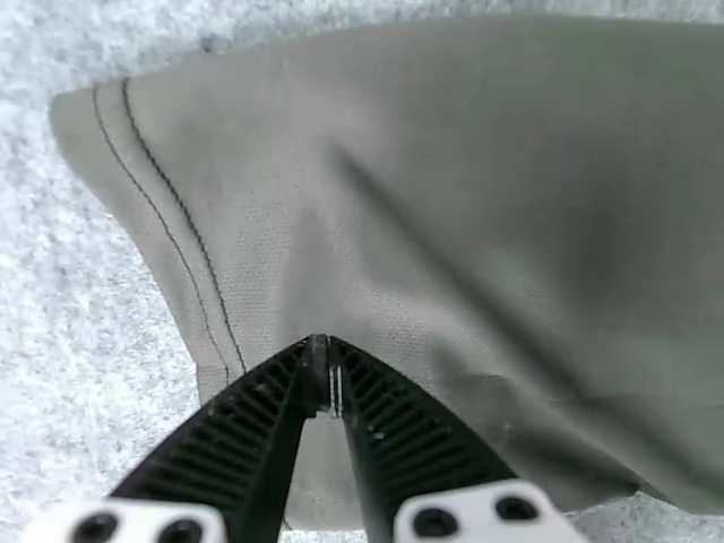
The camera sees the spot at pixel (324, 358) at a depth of 12.5 centimeters.
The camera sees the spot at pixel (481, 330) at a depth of 15.2 centimeters.
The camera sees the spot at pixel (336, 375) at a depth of 11.9 centimeters.
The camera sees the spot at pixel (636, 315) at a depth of 15.1 centimeters.
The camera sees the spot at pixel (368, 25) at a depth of 12.2 centimeters.
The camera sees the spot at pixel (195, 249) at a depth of 14.4 centimeters.
